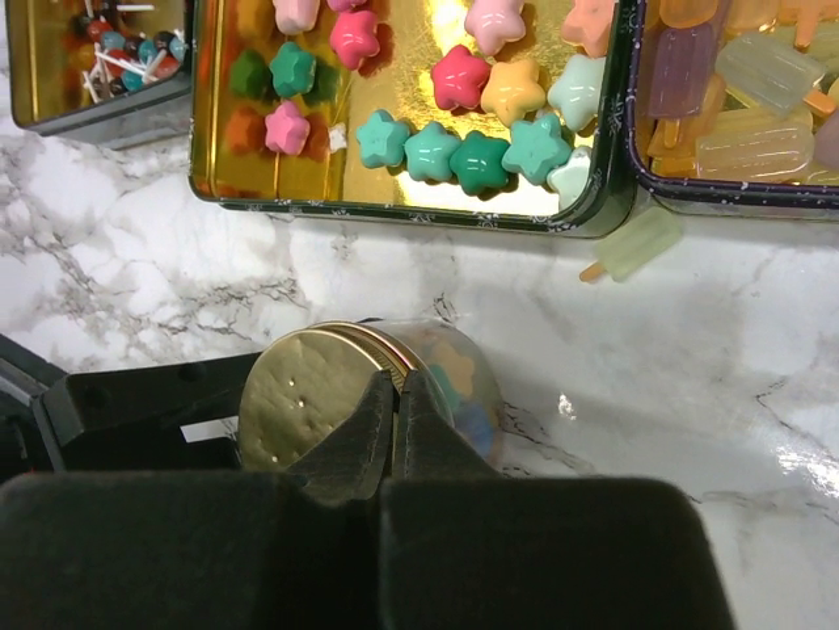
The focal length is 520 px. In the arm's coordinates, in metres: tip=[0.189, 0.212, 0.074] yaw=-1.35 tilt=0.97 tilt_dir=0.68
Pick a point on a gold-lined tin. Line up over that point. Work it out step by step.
Gold-lined tin: at (321, 183)
Spot straight below the gripper: (458, 371)
Offset right in the image ≈ -0.089 m
Offset up in the image ≈ 0.080 m
Image right, in the arm's axes = (cos(yaw), sin(yaw)) = (cos(-1.35), sin(-1.35)) = (0.219, -0.976)
Image up, in the arm's axes = (-sin(yaw), cos(yaw)) = (0.976, 0.219)
Move = offset right × image right + offset up × image up = -0.089 × (0.219, -0.976) + 0.080 × (0.976, 0.219) = (0.059, 0.104) m
Target = tip + move = (0.189, 0.212) + (0.059, 0.104) = (0.248, 0.316) m
Length of the move = √(0.059² + 0.104²) = 0.120 m
Lined up before the move (within 0.02 m)? 0.120 ≥ 0.02, so no
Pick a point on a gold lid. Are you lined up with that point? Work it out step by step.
Gold lid: at (307, 381)
Spot straight below the gripper: (458, 371)
Offset right in the image ≈ -0.038 m
Offset up in the image ≈ -0.002 m
Image right, in the arm's axes = (cos(yaw), sin(yaw)) = (cos(-1.35), sin(-1.35)) = (0.219, -0.976)
Image up, in the arm's axes = (-sin(yaw), cos(yaw)) = (0.976, 0.219)
Move = offset right × image right + offset up × image up = -0.038 × (0.219, -0.976) + (-0.002) × (0.976, 0.219) = (-0.010, 0.037) m
Target = tip + move = (0.189, 0.212) + (-0.010, 0.037) = (0.179, 0.249) m
Length of the move = √((-0.010)² + 0.037²) = 0.038 m
Lined up (within 0.02 m)? 0.038 ≥ 0.02, so no
